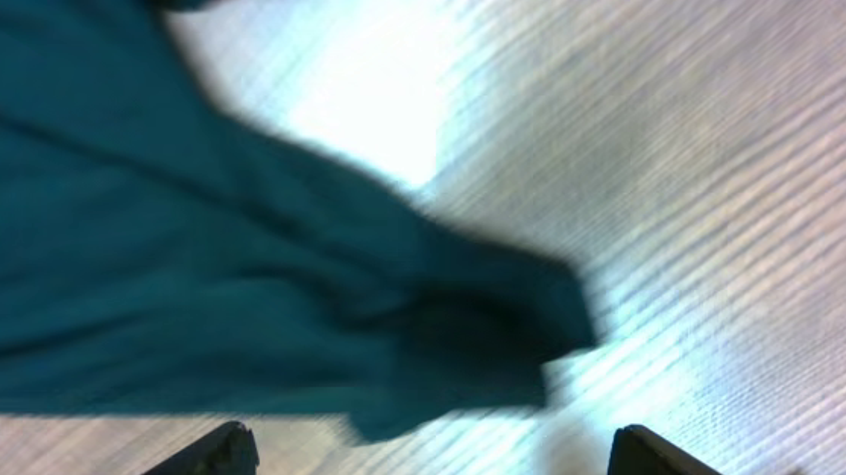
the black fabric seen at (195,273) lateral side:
left
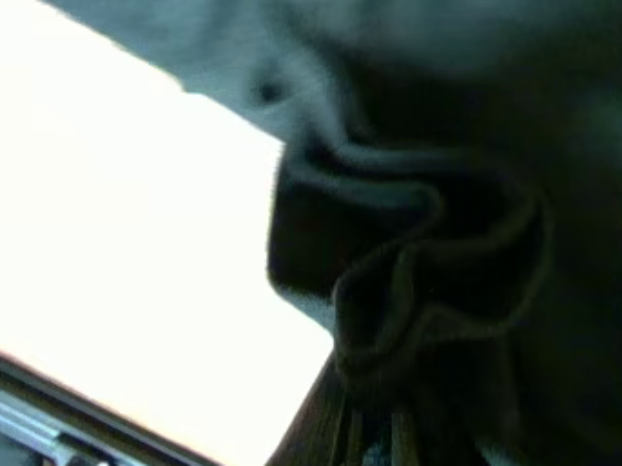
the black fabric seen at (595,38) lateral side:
right
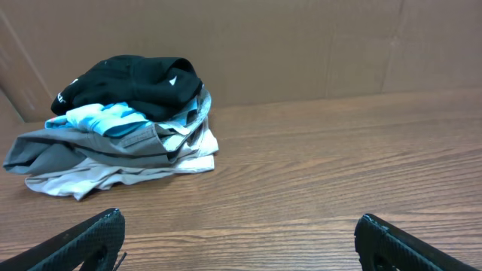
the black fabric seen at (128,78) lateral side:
left
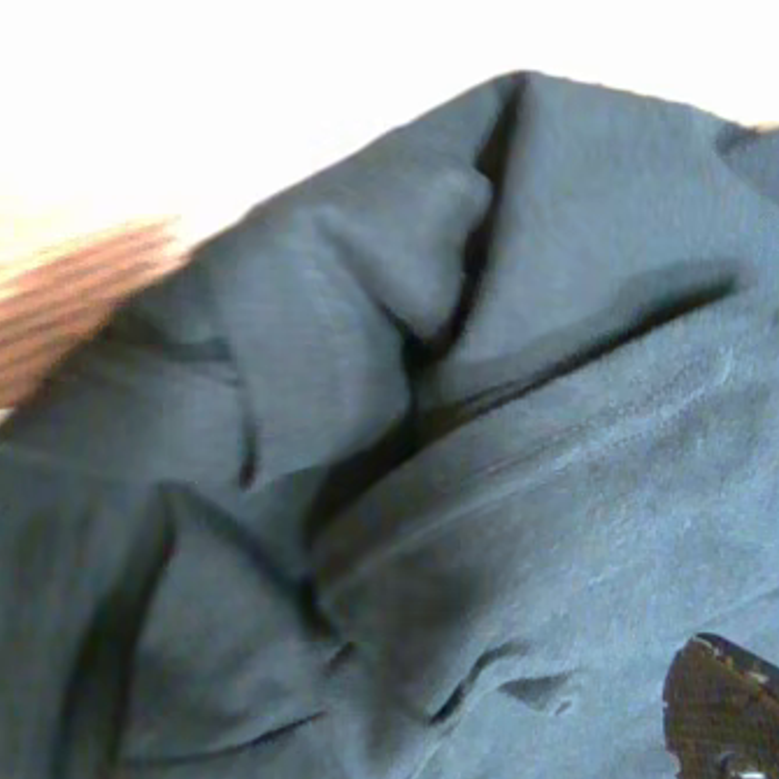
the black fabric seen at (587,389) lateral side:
right
